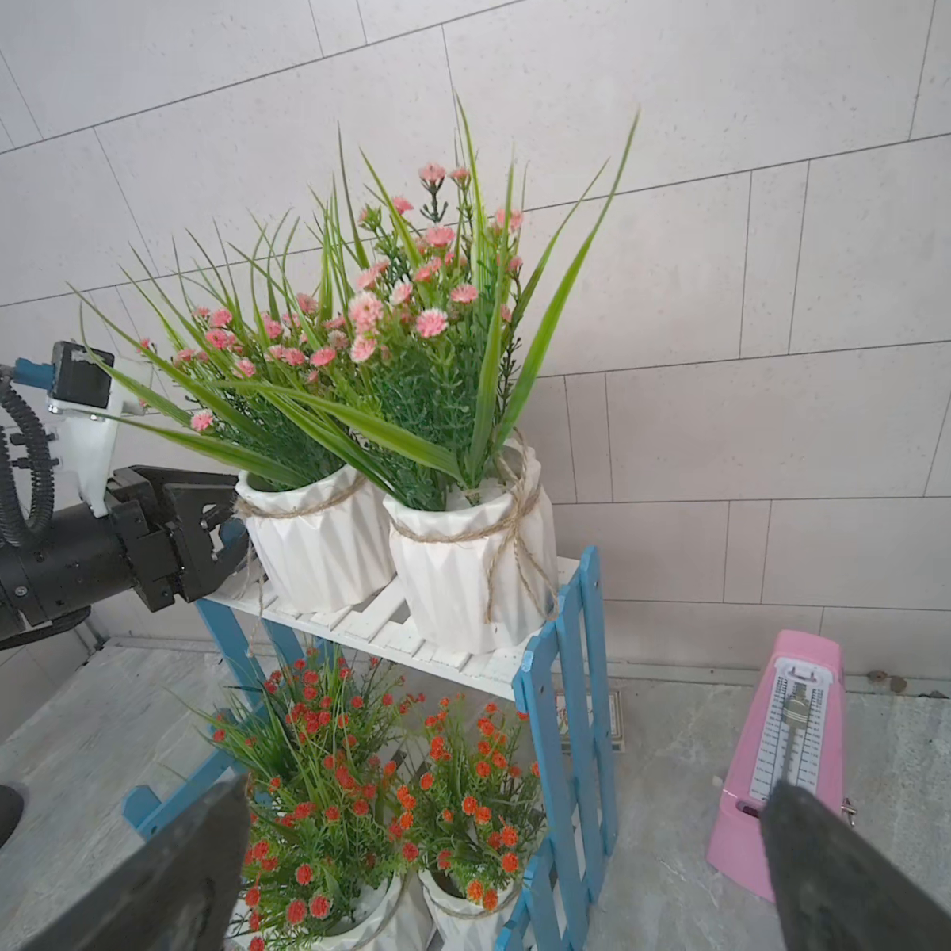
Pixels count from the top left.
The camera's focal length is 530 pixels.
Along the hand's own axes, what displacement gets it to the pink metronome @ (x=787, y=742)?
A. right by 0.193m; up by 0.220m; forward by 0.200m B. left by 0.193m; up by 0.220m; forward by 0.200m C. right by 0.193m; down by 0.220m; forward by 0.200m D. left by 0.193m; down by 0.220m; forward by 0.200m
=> C. right by 0.193m; down by 0.220m; forward by 0.200m
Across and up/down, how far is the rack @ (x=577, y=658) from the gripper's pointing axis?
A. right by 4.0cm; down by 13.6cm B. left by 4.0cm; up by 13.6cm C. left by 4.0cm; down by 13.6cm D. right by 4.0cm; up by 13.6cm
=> A. right by 4.0cm; down by 13.6cm
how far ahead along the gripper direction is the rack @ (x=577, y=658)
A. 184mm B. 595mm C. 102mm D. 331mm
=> A. 184mm
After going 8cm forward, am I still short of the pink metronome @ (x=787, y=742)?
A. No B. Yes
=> B. Yes
